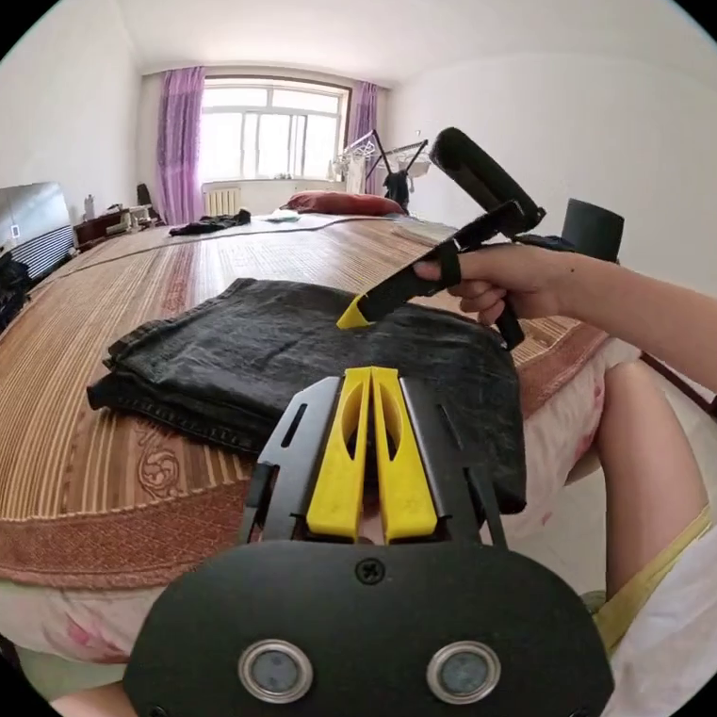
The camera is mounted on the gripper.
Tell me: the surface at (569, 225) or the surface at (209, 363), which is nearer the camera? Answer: The surface at (209, 363).
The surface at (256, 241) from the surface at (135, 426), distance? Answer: 1128 mm.
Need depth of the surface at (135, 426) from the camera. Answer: 282 mm.
